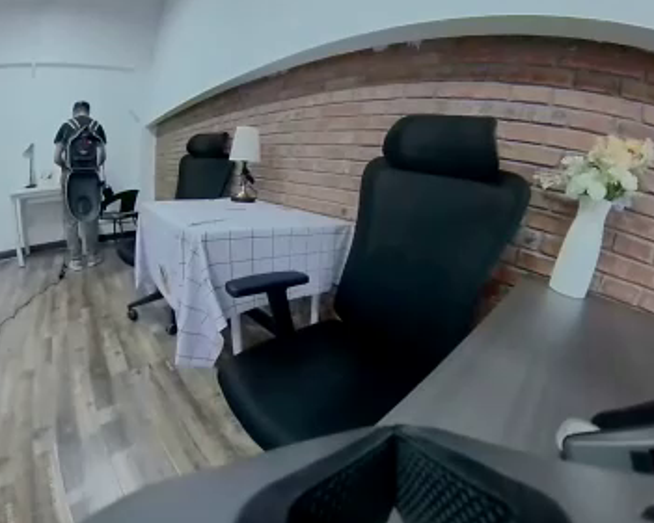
(1) At what distance from the camera does the black office chair seen at (392, 283) appear? No need to be exact.
Solution: The image puts the black office chair seen at (392, 283) at a depth of 0.79 metres.
(2) Please identify which of point (217, 443) and point (334, 127) is nearest the camera.
Solution: Out of point (217, 443) and point (334, 127), closest to the camera is point (217, 443).
(3) For this image, determine the depth of point (489, 252). No need to be exact.
Solution: The distance from the camera to point (489, 252) is 0.62 metres.
(4) Say the depth of point (505, 337). No need to be exact.
Solution: The distance from the camera to point (505, 337) is 0.30 metres.
(5) How far from the camera would you say point (604, 138) is? No need to be exact.
Solution: Along the camera's viewing axis, point (604, 138) is 0.48 metres out.
(6) Of the two, point (582, 95) and point (558, 393), which one is farther back?
Solution: Between point (582, 95) and point (558, 393), the object deeper in the scene is point (582, 95).
(7) Length of the straight line joining the black office chair seen at (392, 283) and point (604, 138)? No need to be exact.
Solution: The distance of the black office chair seen at (392, 283) from point (604, 138) is about 0.71 metres.
